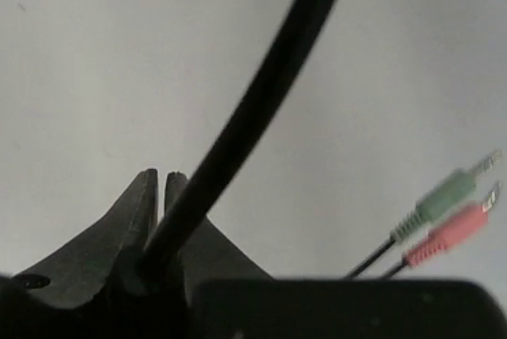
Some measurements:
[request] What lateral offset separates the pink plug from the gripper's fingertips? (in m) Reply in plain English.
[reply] 0.221 meters to the right to line up with the pink plug.
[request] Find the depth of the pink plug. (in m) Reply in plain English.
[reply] It's about 0.398 meters away.
